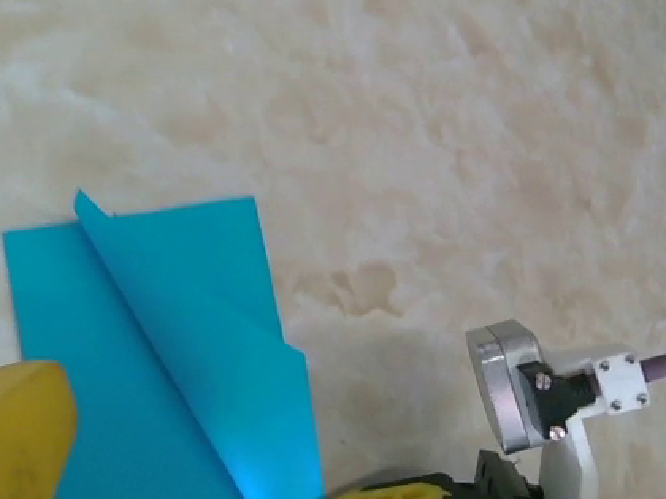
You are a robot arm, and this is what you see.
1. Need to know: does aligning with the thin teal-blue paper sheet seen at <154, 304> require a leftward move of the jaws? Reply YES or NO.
YES
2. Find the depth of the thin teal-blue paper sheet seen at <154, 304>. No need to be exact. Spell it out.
two hundred twenty-four millimetres
